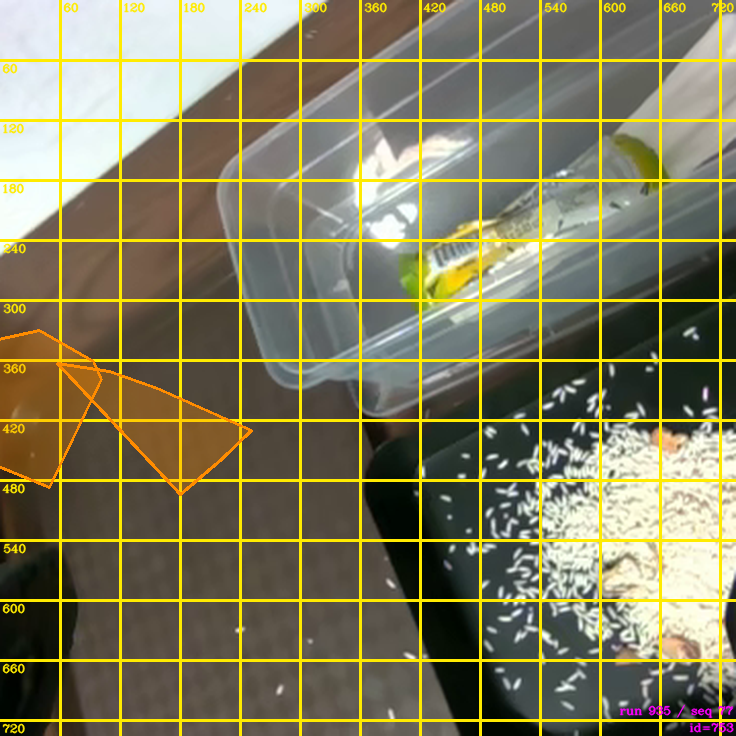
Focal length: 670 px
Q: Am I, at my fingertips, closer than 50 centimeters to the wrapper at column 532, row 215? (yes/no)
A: Yes
